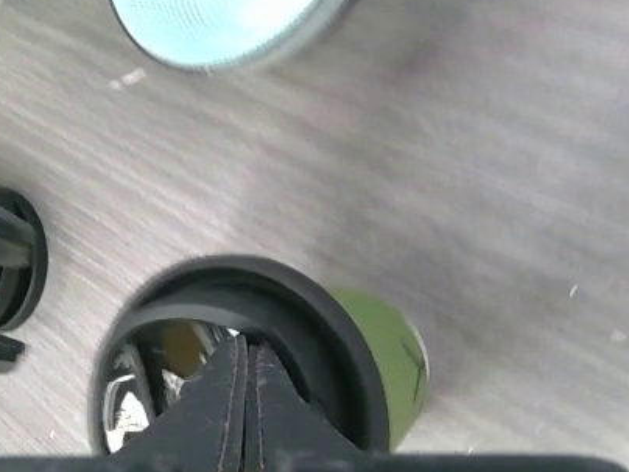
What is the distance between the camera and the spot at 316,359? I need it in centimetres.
Around 14.3 centimetres.
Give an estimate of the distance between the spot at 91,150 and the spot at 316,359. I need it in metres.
Straight line: 0.234 metres.
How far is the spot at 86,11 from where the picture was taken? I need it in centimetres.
Roughly 33.4 centimetres.
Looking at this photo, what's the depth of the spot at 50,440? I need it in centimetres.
Around 32.9 centimetres.
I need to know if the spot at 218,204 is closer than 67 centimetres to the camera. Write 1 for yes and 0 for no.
1
